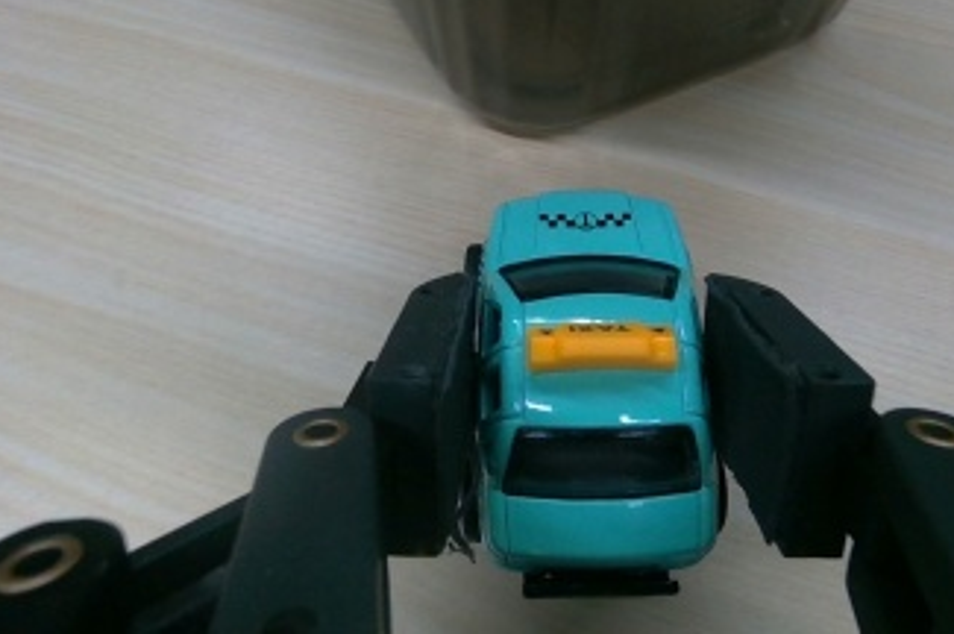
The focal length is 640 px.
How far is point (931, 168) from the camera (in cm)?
17.1
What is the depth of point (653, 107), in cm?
17.8
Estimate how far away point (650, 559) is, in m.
0.080
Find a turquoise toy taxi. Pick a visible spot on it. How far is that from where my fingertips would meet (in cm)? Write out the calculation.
Where the fingertips would meet: pixel (586, 318), depth ≈ 11.2 cm
Turquoise toy taxi: pixel (600, 497), depth ≈ 8.0 cm
Ahead = object depth - fingertip depth = 8.0 - 11.2 = -3.2 cm
Right of the fingertips ≈ -0.1 cm
Down from the fingertips ≈ 2.1 cm
Total distance = √(ahead² + right² + down²) = √((-3.2)² + (-0.1)² + 2.1²) = 3.8 cm
